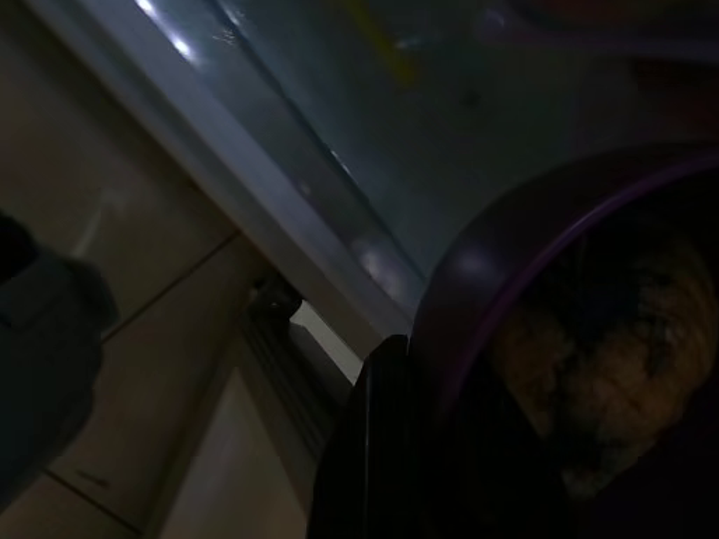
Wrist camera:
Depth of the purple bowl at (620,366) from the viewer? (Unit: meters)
0.126
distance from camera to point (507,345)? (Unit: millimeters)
128
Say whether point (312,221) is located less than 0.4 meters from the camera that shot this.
yes
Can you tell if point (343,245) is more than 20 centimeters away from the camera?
yes
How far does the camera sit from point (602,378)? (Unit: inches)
5.0
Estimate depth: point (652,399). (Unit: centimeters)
12.6
